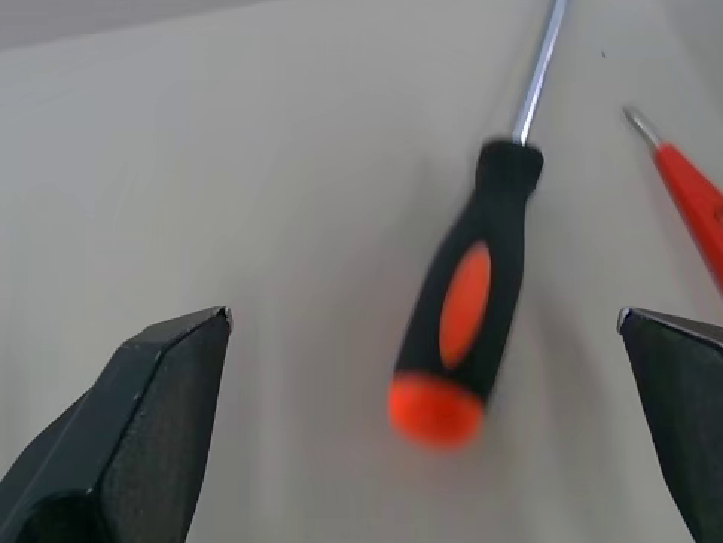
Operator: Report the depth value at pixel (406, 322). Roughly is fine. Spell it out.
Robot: Fifteen centimetres.
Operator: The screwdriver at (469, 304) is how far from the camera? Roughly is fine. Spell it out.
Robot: Fourteen centimetres.
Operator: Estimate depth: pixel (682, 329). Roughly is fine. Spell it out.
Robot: Eight centimetres.
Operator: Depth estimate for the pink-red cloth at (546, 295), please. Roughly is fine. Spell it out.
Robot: Not in view.
